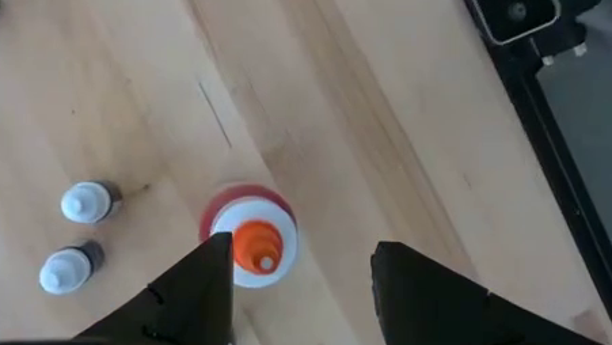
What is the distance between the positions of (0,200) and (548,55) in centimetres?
28.2

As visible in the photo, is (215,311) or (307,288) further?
(307,288)

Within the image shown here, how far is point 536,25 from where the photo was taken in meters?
0.218

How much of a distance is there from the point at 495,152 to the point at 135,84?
19.9 cm

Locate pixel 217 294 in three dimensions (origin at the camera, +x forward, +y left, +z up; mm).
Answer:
(80, 16, -23)

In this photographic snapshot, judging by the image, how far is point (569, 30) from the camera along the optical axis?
0.216 m

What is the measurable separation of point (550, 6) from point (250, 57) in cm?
14.1

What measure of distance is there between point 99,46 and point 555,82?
9.84 inches

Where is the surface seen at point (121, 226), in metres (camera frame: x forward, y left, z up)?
(0.211, 0.092, -0.027)

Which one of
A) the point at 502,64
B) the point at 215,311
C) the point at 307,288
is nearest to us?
the point at 215,311

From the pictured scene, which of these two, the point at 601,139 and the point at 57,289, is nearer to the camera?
the point at 57,289

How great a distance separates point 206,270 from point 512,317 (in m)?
0.051

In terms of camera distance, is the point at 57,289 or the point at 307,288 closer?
the point at 57,289

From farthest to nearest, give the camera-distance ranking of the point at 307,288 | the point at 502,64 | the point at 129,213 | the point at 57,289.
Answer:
the point at 502,64 → the point at 307,288 → the point at 129,213 → the point at 57,289

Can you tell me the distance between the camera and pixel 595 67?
26.8 cm

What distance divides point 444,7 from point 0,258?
0.265 metres

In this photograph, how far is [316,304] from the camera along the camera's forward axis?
0.234 metres

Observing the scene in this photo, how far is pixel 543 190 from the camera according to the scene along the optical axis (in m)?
0.264

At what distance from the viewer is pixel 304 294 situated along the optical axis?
0.233m

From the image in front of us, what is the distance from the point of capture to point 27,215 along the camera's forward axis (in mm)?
201

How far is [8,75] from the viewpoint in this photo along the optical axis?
199 millimetres

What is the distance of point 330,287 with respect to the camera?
0.236 meters

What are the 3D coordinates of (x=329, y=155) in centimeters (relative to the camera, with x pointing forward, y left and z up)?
(23.5, -1.1, 0.9)
